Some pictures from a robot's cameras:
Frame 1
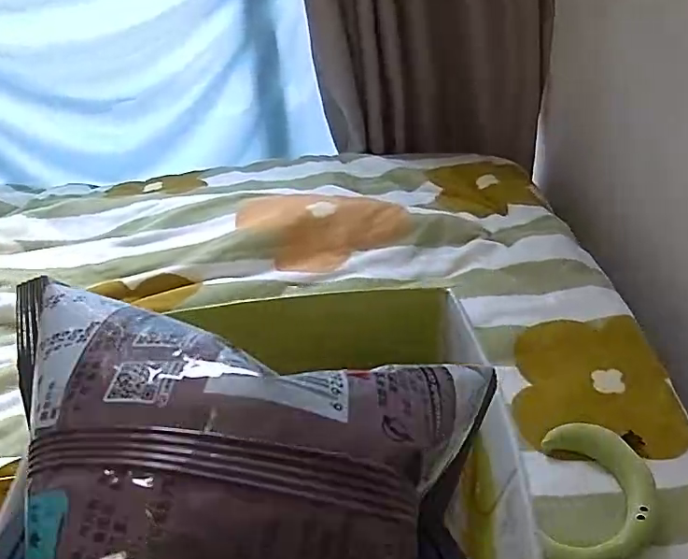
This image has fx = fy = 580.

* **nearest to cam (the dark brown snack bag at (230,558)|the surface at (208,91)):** The dark brown snack bag at (230,558).
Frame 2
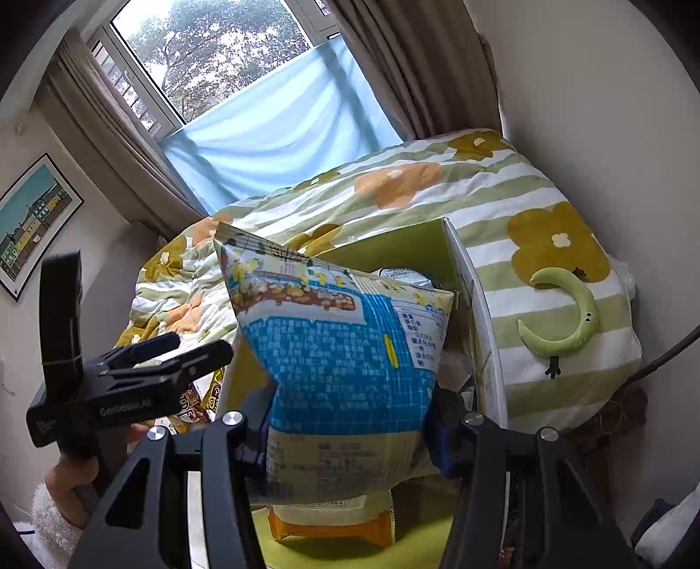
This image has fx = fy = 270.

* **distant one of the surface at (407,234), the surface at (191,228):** The surface at (191,228).
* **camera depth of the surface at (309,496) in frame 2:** 75 mm.
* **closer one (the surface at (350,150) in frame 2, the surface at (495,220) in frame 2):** The surface at (495,220) in frame 2.
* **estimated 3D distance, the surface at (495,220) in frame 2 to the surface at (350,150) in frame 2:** 997 mm.
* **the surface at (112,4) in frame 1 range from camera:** 1277 mm.
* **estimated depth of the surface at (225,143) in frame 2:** 1206 mm.
